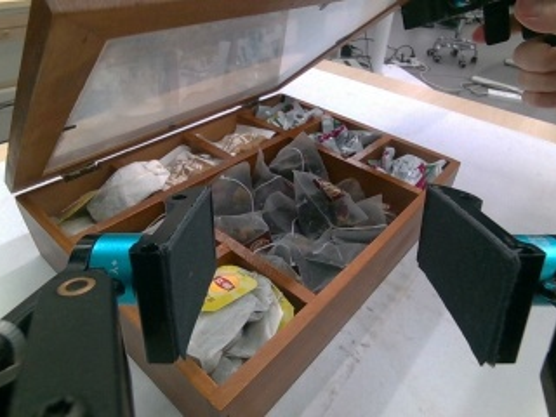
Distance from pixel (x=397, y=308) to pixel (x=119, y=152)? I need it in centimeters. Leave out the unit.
22.7

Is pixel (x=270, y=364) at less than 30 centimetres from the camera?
Yes

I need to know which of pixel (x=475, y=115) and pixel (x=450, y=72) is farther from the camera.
pixel (x=450, y=72)

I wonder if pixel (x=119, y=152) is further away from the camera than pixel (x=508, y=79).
No

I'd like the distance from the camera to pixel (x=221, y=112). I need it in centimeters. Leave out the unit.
34.3

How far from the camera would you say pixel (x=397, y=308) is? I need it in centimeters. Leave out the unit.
24.8

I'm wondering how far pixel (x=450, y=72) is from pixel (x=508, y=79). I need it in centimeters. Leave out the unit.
43.3

